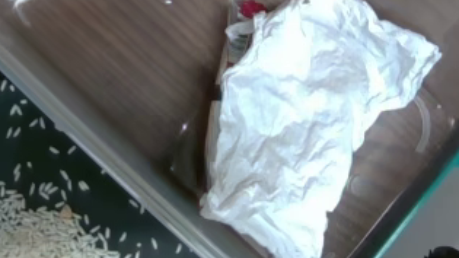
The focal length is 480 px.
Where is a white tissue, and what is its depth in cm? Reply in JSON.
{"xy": [334, 67], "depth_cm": 27.6}
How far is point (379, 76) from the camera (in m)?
0.292
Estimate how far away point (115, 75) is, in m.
0.299
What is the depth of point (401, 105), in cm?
30.6
